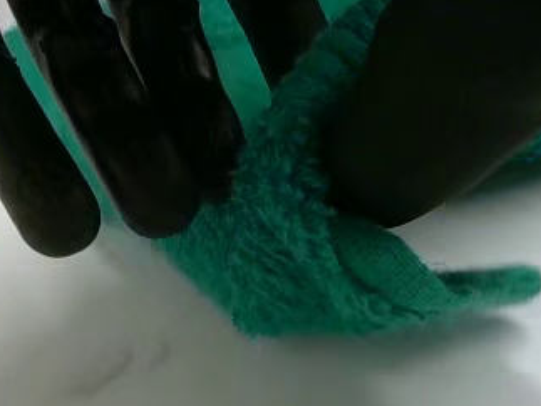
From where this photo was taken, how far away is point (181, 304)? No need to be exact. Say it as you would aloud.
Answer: One hundred sixty-three millimetres.
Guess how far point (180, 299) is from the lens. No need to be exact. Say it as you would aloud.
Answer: One hundred sixty-five millimetres.
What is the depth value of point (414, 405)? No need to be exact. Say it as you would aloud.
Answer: One hundred twenty-one millimetres.
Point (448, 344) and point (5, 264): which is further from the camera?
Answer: Point (5, 264).
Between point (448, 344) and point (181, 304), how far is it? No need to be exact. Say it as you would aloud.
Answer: Sixty-six millimetres.
